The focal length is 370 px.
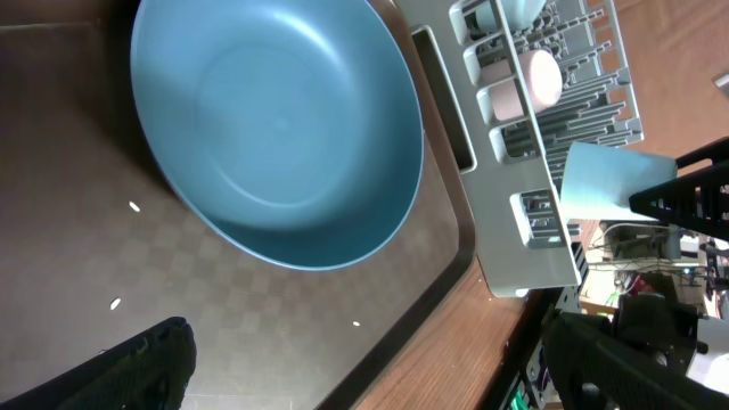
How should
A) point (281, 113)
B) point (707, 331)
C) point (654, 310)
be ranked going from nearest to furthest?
point (281, 113) < point (707, 331) < point (654, 310)

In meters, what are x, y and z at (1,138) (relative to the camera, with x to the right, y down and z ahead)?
(-0.163, -0.030, 0.164)

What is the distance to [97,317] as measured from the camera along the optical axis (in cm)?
18.0

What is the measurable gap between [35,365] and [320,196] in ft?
0.587

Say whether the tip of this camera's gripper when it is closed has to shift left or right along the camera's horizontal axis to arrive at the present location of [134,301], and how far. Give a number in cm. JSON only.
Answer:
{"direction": "left", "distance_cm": 12.0}

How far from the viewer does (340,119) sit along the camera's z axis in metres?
0.301

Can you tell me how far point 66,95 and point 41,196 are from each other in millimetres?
52

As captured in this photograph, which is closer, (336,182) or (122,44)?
(122,44)

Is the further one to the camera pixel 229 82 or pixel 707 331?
pixel 707 331

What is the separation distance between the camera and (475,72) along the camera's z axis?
1.143ft

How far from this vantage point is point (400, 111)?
0.977 ft

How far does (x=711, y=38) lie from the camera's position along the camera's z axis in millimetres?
674

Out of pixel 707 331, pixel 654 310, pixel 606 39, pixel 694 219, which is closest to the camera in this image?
pixel 694 219

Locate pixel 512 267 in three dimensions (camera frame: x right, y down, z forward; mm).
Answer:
(160, 68, 408)

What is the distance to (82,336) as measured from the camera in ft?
0.573

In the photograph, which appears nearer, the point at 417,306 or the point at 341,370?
the point at 341,370

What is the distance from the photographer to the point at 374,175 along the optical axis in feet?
0.975

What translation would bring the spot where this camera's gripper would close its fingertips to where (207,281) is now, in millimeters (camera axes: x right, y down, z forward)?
(-93, 11, 122)

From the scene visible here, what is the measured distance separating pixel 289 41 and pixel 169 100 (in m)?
0.106

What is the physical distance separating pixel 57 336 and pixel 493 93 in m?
0.360

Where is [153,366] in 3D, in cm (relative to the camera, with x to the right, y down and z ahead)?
(-4.8, 3.6, 8.1)

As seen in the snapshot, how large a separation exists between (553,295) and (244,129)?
47.1 cm

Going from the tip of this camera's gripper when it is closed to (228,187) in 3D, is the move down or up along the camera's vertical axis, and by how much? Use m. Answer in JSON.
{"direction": "up", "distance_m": 0.045}

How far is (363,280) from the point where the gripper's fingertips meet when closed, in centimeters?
20.8

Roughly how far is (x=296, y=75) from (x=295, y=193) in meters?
0.090

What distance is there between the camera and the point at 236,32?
0.806ft

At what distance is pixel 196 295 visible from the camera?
0.697ft
